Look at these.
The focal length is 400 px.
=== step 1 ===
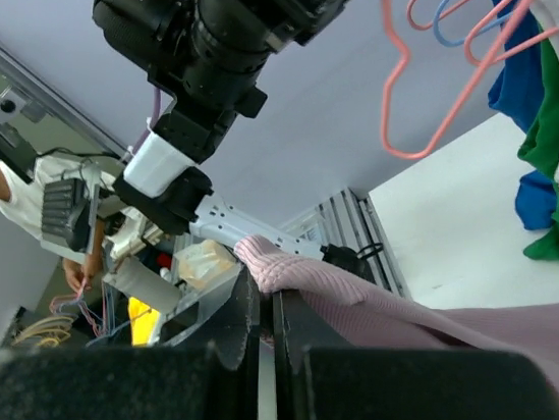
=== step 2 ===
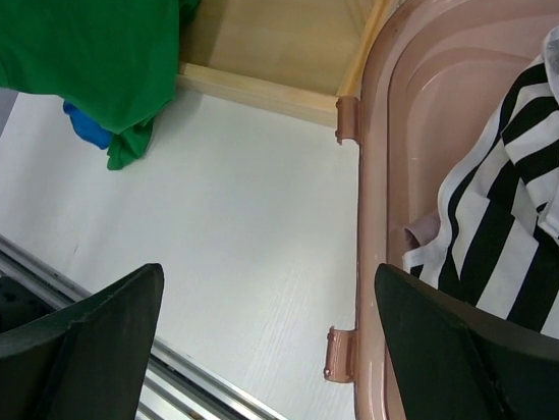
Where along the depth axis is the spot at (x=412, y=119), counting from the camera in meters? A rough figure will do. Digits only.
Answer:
0.38
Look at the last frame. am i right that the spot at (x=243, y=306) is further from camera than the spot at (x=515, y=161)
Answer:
Yes
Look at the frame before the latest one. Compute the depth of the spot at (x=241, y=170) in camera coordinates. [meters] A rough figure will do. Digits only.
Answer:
0.84
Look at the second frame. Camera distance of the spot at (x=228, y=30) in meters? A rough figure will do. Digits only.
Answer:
0.52
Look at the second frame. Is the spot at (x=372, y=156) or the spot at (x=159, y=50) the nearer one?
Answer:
spot at (x=372, y=156)
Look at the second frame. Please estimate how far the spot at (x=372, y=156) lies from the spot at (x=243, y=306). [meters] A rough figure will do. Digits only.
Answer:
0.23
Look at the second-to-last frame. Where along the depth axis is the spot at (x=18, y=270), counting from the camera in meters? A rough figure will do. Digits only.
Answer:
2.11
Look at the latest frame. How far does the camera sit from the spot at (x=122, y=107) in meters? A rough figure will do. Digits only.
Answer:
0.44
